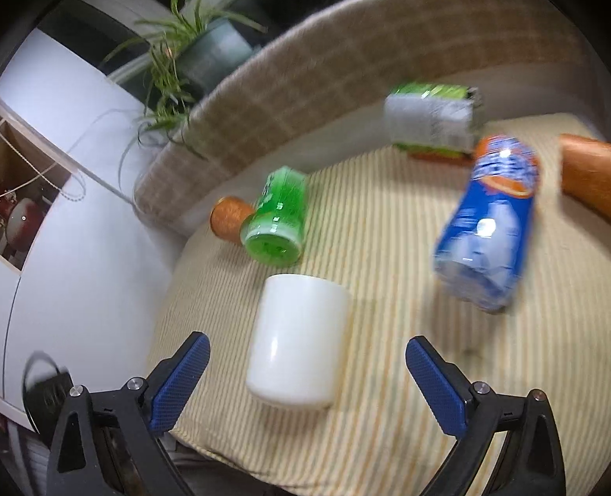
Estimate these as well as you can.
How far off is the spot at (239, 234) from whoever took this picture? Tell me briefly.
Close to 31.4 cm.
how far away is the spot at (352, 326) from the camera in this shot
Tell me briefly.
About 20.0 cm.
camera to the spot at (427, 318) distance pls
Tell me briefly.
16.4 cm.
